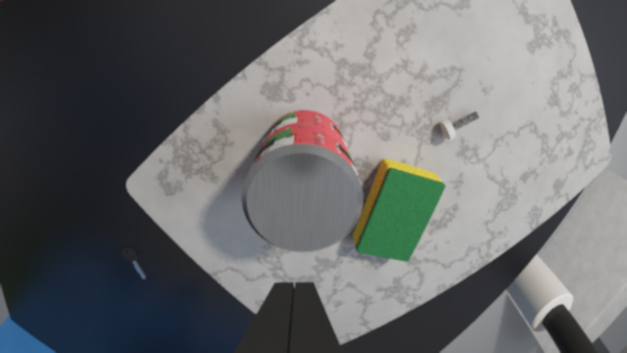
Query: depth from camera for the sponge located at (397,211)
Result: ~27.6 centimeters
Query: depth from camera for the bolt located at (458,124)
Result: ~26.3 centimeters
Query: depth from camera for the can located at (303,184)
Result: ~17.7 centimeters
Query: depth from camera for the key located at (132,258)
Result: ~33.1 centimeters
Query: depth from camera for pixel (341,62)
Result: ~25.4 centimeters
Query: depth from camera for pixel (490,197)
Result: ~30.8 centimeters
